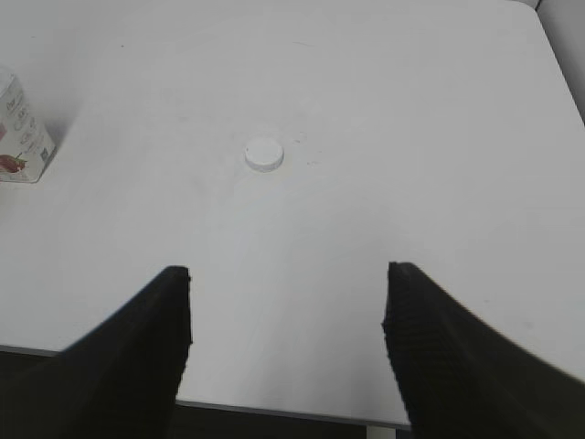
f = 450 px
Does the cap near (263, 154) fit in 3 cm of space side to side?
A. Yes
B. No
B
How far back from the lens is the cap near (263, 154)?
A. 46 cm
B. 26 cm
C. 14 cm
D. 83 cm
A
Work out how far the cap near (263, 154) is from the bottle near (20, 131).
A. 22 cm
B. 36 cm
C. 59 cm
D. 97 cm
A
